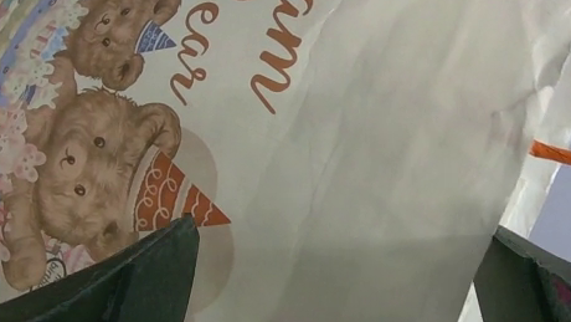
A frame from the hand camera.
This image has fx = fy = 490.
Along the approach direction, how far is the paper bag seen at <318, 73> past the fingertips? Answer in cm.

Approximately 3.3 centimetres.

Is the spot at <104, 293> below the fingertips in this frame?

Yes.

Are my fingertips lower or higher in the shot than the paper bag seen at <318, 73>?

Lower.

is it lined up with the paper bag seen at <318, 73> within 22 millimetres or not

No.

